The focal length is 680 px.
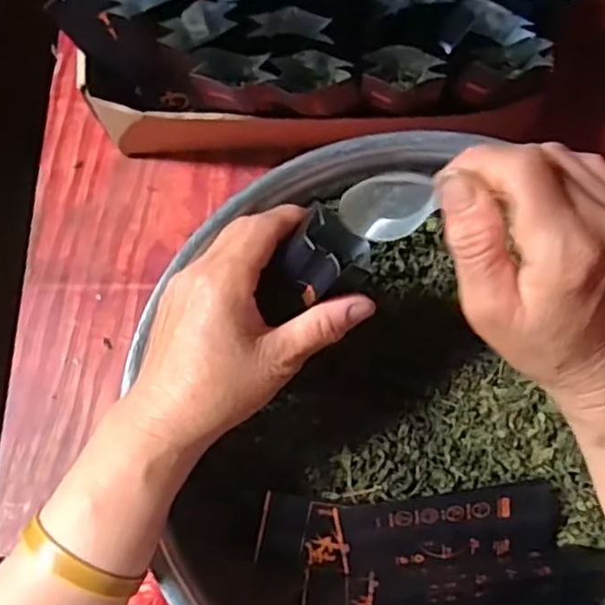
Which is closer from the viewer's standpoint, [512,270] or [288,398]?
[512,270]

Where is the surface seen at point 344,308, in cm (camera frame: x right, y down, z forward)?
(2.2, 0.4, 35.2)

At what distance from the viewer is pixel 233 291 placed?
33.8cm

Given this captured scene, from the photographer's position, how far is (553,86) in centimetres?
52.8

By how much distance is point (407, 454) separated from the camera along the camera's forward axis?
41.8 cm

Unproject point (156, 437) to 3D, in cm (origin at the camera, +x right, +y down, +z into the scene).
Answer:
(-7.0, 6.6, 33.8)

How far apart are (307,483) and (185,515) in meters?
0.081

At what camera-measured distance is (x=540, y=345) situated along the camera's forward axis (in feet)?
0.884

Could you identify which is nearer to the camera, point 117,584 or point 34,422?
point 117,584

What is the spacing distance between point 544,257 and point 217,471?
10.24 inches

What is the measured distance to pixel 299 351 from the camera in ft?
1.147

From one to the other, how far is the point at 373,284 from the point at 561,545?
21.0 cm

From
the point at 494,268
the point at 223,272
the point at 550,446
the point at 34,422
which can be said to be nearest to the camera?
the point at 494,268

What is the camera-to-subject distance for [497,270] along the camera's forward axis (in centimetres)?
26.7

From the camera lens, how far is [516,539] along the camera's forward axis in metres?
0.408

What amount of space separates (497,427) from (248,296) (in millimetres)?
179

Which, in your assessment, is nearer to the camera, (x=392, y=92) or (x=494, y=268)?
(x=494, y=268)

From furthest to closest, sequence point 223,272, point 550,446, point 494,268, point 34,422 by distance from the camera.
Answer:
point 34,422, point 550,446, point 223,272, point 494,268

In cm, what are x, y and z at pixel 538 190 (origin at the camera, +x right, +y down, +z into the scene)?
(8.8, -4.2, 24.8)

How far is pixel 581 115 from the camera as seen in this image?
518mm

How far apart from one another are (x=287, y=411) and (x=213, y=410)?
90 mm

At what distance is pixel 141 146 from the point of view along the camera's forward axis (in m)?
0.530

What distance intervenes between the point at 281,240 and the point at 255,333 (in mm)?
51
